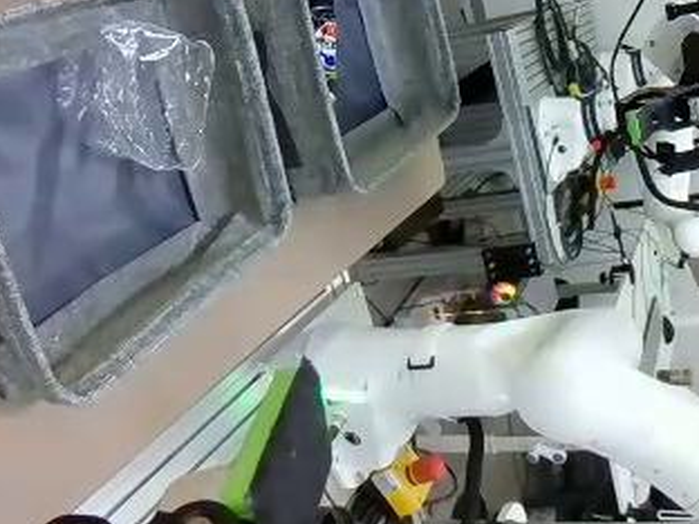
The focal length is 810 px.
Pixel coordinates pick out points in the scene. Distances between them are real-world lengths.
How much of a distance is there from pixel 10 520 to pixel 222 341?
25.4cm

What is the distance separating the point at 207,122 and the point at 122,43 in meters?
0.101

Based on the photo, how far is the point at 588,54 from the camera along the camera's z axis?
2308 mm

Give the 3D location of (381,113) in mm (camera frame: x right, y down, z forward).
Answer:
(36, -172, 932)

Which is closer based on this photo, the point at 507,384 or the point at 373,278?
the point at 507,384

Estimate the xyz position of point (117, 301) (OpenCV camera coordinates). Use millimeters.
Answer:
(-169, 30, 576)

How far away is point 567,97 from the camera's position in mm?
1954

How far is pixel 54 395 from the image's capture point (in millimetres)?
434

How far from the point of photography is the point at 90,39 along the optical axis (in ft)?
1.836

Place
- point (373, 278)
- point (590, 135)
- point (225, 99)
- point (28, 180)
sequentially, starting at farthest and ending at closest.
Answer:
point (373, 278) → point (590, 135) → point (225, 99) → point (28, 180)

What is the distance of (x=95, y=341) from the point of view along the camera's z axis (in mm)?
527

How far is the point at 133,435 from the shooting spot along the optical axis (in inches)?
23.20

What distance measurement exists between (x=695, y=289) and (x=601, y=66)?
44.20 inches

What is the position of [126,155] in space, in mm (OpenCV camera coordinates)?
(-169, -76, 593)

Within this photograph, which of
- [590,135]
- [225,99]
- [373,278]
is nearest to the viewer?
[225,99]

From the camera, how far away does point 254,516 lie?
10.8 cm

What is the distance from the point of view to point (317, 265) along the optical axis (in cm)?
81.1

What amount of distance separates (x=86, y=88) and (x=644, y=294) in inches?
90.78

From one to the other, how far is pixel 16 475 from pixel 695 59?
2.006ft

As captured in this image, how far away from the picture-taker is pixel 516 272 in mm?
2124

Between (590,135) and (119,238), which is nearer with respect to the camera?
(119,238)

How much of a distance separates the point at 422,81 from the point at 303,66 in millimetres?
291

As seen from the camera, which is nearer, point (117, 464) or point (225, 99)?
point (117, 464)
